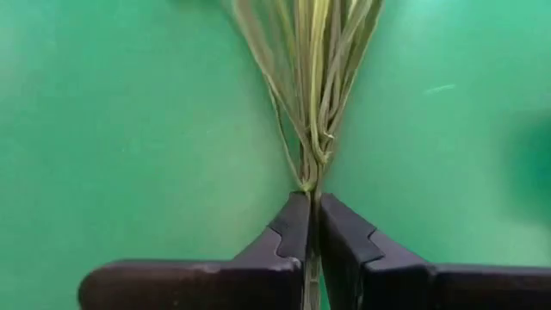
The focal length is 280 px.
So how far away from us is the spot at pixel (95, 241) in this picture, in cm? approximately 11.9 centimeters
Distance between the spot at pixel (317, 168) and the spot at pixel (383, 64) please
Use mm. approximately 63 millimeters
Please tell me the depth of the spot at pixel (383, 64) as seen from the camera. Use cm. approximately 13.5 centimeters
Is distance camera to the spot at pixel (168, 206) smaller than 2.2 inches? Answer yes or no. no
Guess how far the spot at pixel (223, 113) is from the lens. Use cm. approximately 13.3 centimeters
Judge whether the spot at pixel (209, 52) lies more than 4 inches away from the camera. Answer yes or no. yes
